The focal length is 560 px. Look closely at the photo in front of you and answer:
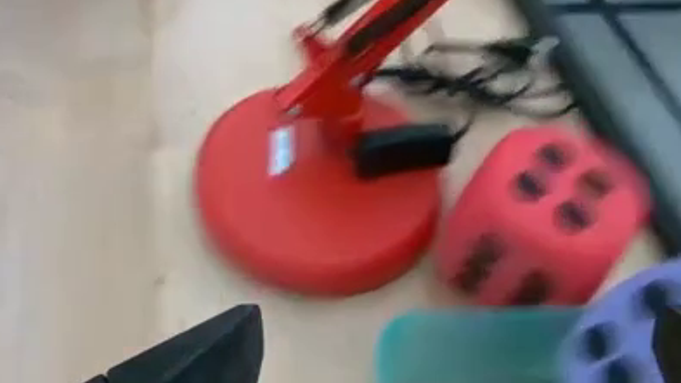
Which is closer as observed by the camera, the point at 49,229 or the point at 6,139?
the point at 49,229

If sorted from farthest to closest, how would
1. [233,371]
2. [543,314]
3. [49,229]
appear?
[49,229] → [543,314] → [233,371]

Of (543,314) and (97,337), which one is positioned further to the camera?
(97,337)

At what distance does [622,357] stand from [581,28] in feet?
6.319

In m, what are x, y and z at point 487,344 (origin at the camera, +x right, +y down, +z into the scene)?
(0.070, 0.072, 0.254)

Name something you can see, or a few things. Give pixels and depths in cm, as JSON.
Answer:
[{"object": "red desk lamp", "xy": [309, 201], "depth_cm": 31.0}]

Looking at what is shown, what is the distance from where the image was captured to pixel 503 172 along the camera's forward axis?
0.264 m

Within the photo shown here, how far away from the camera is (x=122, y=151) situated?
0.356 m

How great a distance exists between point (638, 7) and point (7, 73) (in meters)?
2.152

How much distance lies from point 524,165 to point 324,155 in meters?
0.116

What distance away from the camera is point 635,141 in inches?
14.45

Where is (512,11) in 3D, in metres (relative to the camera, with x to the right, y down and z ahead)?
(0.147, -0.154, 0.476)

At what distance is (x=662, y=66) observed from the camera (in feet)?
5.866

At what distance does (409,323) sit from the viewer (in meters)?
0.235

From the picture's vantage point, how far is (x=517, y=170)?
264 mm

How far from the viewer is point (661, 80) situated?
1.743 meters

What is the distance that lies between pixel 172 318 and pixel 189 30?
22.5 centimetres

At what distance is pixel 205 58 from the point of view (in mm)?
411
